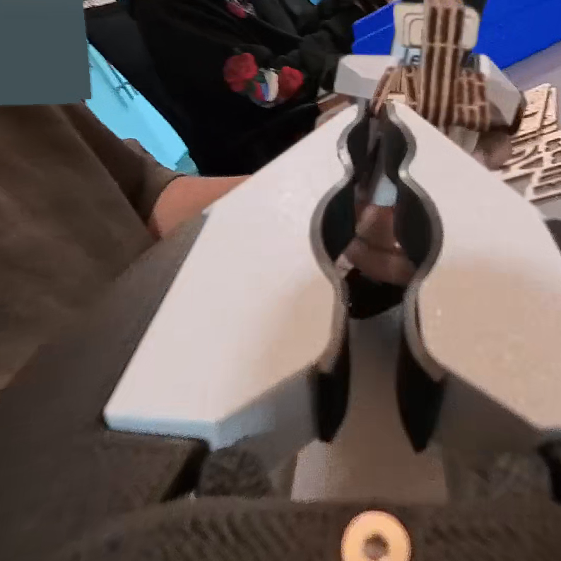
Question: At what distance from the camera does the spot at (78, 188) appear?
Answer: 36.2 centimeters

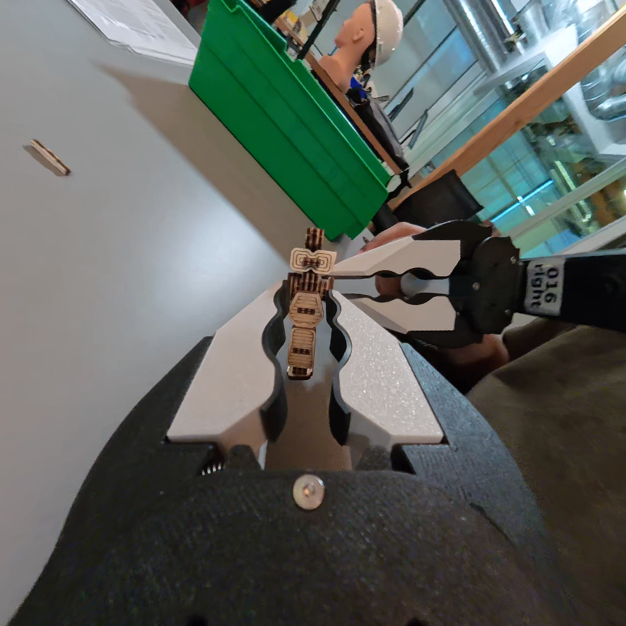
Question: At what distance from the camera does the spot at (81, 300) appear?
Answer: 12.4 centimeters

